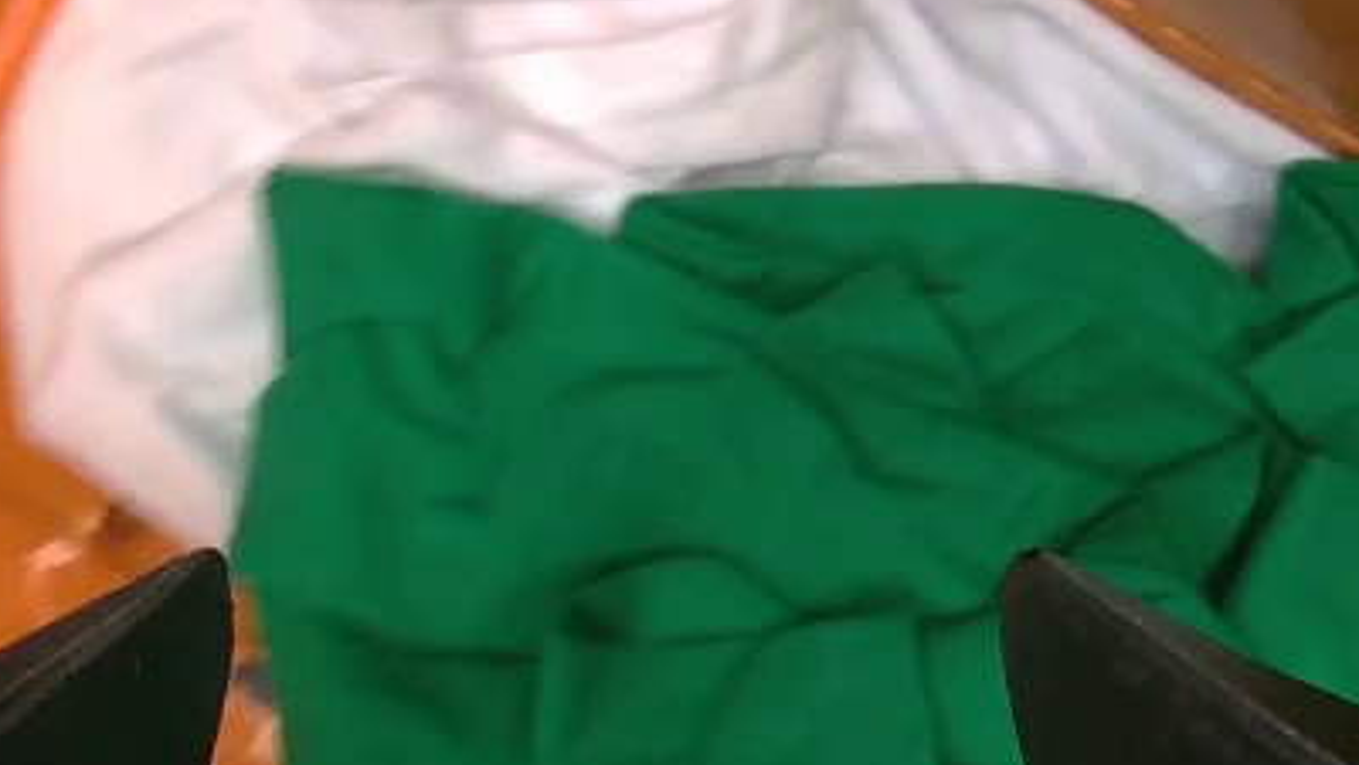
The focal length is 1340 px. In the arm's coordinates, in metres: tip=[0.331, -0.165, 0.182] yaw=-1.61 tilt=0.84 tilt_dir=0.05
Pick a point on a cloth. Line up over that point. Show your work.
Cloth: pixel (633, 535)
Going straight down, the gripper lands at: (673, 497)
Error right in the picture ≈ -0.008 m
Error up in the picture ≈ -0.007 m
Picture right, in the arm's axes = (cos(yaw), sin(yaw)) = (cos(-1.61), sin(-1.61)) = (-0.039, -0.999)
Picture up, in the arm's axes = (-sin(yaw), cos(yaw)) = (0.999, -0.039)
Move = error right × picture right + error up × picture up = -0.008 × (-0.039, -0.999) + (-0.007) × (0.999, -0.039) = (-0.007, 0.008) m
Target = tip + move = (0.331, -0.165) + (-0.007, 0.008) = (0.324, -0.157) m
Distance to move = √((-0.007)² + 0.008²) = 0.011 m
Lined up before the move (within 0.02 m)? 0.011 < 0.02, so yes
